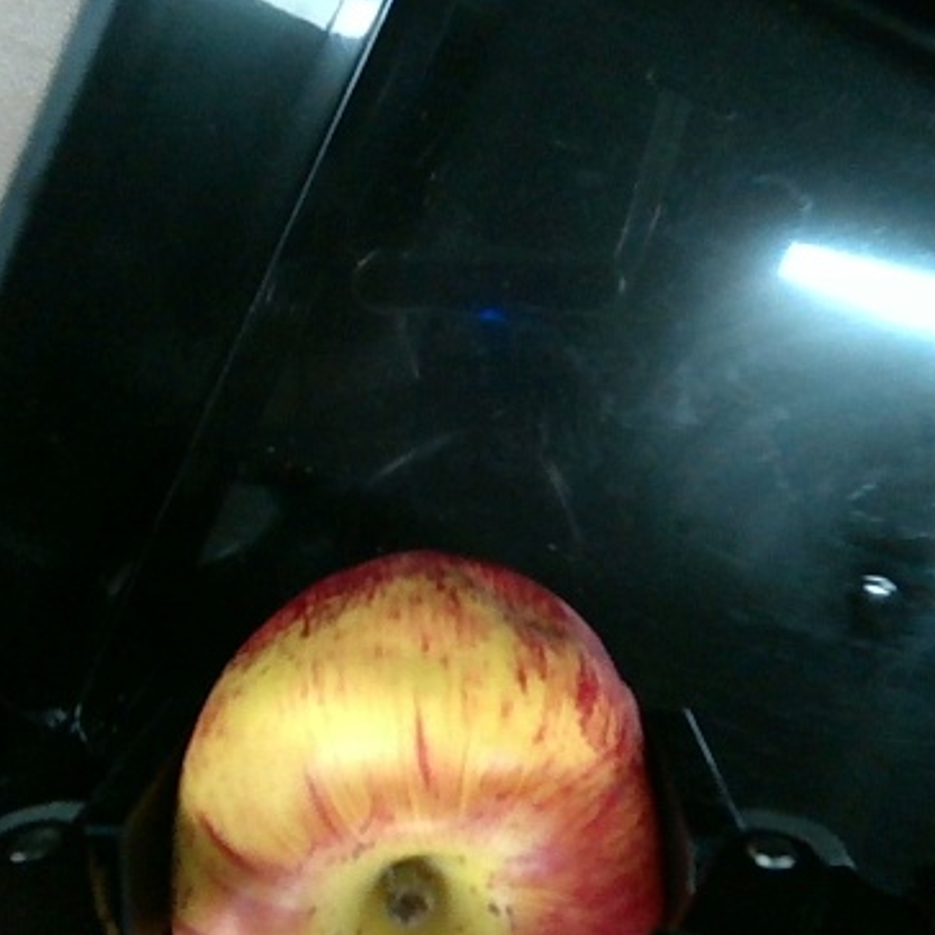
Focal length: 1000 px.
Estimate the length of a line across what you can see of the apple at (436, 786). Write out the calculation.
Physical span ≈ 6.0 cm
Endpoints: (181, 786), (648, 786)
Span in the image = 648 - 181 = 467 px
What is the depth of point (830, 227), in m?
0.207
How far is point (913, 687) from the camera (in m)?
0.218
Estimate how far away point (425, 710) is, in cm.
11.9
